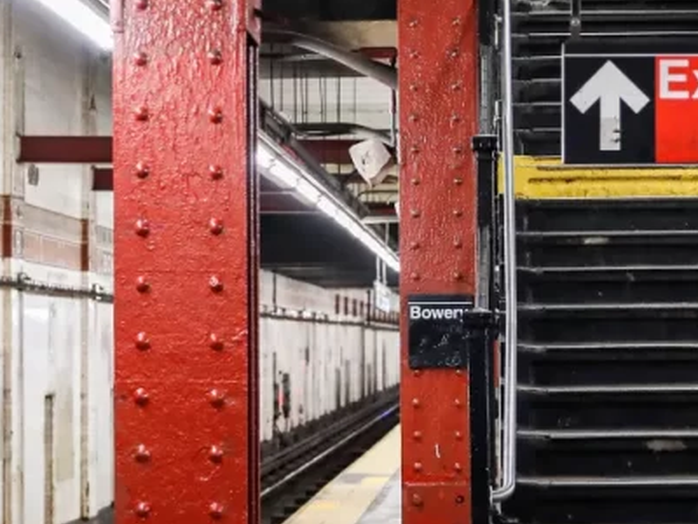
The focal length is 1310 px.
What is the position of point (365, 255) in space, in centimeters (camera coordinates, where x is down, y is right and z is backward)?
(-12, 34, -2558)

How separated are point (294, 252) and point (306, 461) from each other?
438 cm

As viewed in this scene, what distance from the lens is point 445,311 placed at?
6866 mm

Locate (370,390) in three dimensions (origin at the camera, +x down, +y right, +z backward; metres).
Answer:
(4.94, 0.88, -50.75)

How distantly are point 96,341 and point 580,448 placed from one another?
1025 cm

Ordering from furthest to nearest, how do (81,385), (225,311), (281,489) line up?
1. (281,489)
2. (81,385)
3. (225,311)

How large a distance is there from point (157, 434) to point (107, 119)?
12.6 metres

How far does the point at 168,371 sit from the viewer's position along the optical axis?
3771mm

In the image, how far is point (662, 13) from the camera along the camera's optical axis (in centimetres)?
845

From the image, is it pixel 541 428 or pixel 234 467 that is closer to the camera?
pixel 234 467

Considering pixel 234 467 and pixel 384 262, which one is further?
pixel 384 262

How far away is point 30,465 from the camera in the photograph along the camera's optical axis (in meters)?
13.2

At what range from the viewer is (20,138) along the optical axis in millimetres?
12873

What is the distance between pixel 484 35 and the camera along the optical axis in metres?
7.19

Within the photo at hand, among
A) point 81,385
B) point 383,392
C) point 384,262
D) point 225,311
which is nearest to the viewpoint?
point 225,311

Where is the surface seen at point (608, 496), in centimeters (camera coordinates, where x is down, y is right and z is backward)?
(103, 113, -564)

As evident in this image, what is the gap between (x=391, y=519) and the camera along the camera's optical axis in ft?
41.3

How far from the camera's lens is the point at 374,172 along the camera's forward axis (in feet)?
46.6

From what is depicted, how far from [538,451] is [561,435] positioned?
0.44 feet

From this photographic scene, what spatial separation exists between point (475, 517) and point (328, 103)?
16361mm

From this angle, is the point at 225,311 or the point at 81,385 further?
the point at 81,385

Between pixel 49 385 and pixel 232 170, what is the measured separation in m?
10.6

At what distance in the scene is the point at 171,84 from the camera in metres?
3.77
